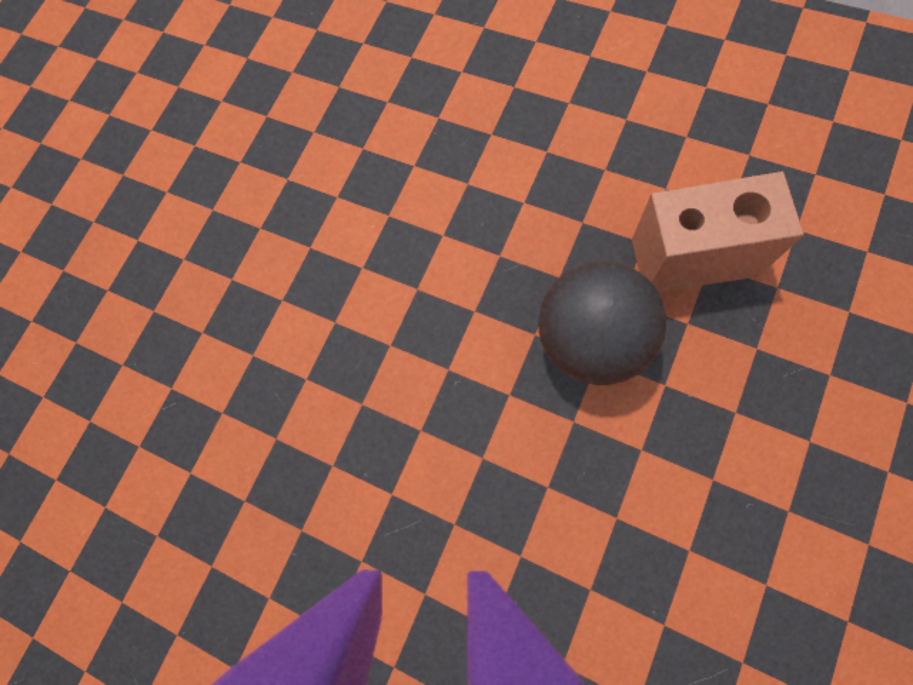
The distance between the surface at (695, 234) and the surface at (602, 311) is 0.07 meters.
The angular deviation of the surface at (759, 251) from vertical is 0°.
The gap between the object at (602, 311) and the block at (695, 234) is 0.01 meters.
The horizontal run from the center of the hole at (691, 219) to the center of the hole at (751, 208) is 0.03 meters.
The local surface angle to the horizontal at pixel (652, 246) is 90°.
